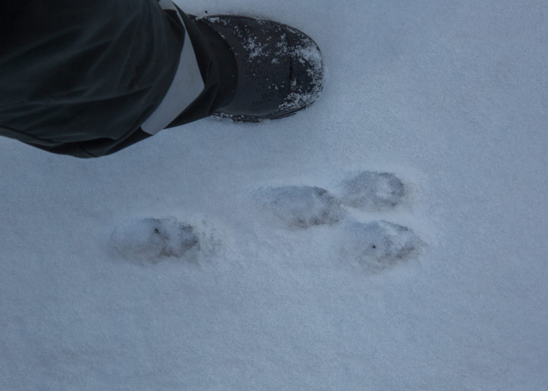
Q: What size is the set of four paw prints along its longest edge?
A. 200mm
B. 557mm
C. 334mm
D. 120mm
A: C
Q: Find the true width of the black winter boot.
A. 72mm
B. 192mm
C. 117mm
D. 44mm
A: C
